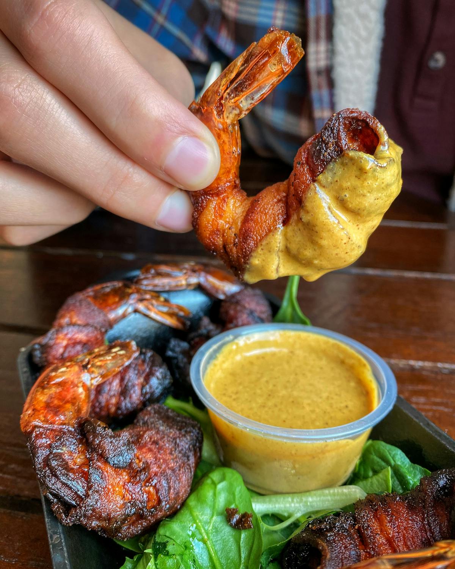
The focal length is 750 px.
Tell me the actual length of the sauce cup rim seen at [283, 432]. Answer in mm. I'd put the sauce cup rim seen at [283, 432] at 70 millimeters.
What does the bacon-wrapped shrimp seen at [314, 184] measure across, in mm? roughly 63 millimeters
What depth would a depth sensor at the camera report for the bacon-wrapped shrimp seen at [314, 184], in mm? Roughly 211 millimeters.
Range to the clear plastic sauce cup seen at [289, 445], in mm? Around 236 millimeters.
